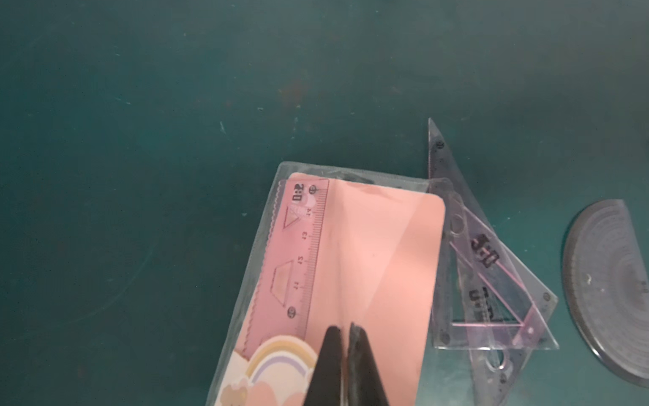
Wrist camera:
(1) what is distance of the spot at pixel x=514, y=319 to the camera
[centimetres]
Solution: Approximately 14.6 centimetres
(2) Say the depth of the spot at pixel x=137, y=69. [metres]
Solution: Approximately 0.152 metres
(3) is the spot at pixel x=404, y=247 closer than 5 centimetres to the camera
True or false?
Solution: False
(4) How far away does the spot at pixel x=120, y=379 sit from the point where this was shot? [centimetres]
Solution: Approximately 12.7 centimetres
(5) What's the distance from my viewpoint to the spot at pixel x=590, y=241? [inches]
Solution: Approximately 6.2 inches
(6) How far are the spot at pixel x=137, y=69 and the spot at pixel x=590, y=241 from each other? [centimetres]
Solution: Approximately 27.0 centimetres
